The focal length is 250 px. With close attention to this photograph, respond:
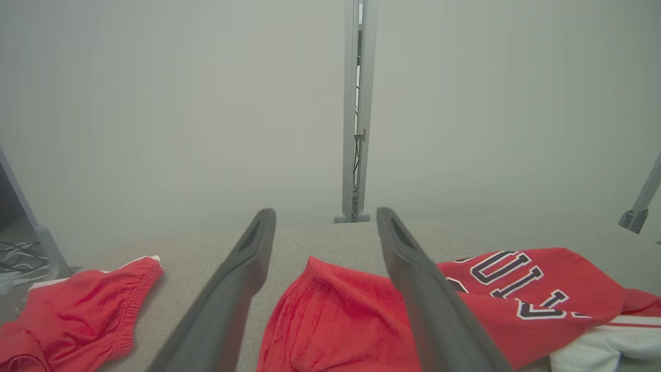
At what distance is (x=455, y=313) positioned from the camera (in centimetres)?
6.2

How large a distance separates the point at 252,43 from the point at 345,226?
466 millimetres

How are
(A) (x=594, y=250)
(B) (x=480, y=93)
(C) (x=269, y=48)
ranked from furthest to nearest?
(B) (x=480, y=93) → (C) (x=269, y=48) → (A) (x=594, y=250)

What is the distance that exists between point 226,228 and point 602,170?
1.165m

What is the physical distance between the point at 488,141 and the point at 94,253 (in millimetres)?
1248

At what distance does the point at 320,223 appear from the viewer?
795 millimetres

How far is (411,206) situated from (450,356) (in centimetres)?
77.8

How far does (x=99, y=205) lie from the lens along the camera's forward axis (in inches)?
28.09

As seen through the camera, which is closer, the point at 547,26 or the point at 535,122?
the point at 547,26

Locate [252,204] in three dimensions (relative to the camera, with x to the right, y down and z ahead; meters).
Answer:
(-0.230, 0.073, 0.748)

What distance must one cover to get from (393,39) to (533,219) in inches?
20.03

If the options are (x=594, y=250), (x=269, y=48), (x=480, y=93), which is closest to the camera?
(x=594, y=250)

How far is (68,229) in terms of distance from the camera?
0.737m

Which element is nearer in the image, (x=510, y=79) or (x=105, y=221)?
(x=510, y=79)

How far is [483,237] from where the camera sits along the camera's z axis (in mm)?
442

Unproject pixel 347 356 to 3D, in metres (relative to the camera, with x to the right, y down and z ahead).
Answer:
(0.016, 0.160, 0.228)

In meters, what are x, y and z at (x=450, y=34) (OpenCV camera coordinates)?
(0.292, -0.355, 0.607)

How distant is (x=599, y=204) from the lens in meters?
0.784

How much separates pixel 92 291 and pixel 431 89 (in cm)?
75.1

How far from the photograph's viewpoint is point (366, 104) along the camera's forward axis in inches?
26.23

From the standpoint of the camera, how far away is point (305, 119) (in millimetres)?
661

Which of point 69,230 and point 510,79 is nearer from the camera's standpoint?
point 510,79

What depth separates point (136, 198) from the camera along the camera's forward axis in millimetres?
712
